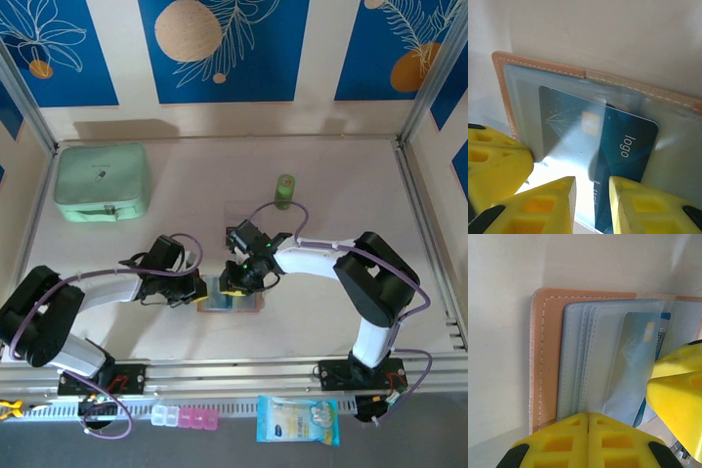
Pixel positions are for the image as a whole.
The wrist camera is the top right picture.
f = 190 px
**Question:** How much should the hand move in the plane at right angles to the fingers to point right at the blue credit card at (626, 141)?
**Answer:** Right 13 mm, then up 28 mm.

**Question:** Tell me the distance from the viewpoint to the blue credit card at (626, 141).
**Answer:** 78 mm.

